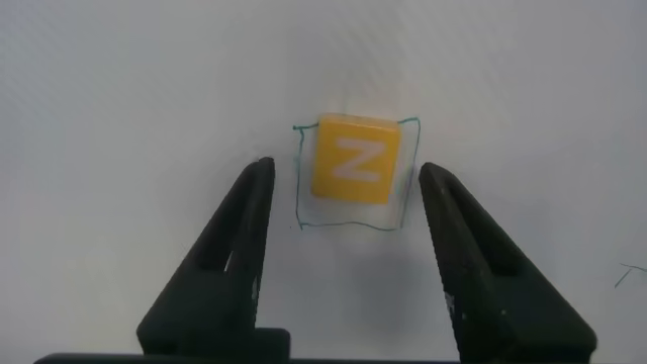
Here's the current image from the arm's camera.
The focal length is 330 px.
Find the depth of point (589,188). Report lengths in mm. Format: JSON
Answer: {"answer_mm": 141}
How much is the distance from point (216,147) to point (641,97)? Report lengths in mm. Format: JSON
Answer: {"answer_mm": 170}
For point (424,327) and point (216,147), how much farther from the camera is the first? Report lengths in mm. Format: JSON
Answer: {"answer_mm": 34}
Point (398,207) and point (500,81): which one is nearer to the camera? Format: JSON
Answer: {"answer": "point (500,81)"}
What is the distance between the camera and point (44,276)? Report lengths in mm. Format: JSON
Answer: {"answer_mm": 169}
